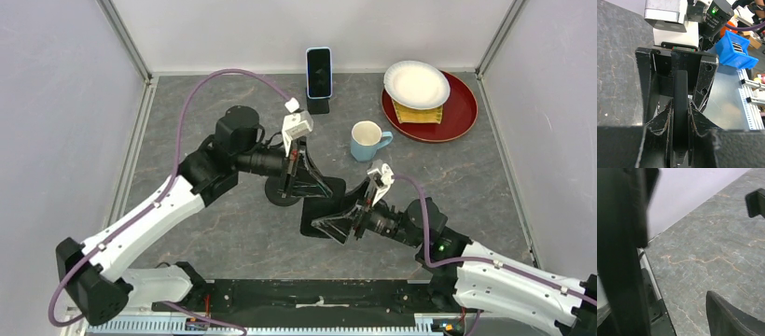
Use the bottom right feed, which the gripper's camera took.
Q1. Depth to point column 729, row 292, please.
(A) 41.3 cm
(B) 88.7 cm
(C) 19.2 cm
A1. A

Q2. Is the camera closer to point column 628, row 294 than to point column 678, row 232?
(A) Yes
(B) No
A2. A

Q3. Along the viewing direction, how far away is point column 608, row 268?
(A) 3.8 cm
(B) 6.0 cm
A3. B

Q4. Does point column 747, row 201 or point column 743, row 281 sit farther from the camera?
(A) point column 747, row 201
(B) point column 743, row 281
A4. B

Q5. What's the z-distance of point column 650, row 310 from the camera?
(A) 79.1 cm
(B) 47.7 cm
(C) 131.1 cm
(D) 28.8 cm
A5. B

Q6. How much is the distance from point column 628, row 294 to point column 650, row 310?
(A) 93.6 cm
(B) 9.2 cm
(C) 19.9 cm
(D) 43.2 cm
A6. D

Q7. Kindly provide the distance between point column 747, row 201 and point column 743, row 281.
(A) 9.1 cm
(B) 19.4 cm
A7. B

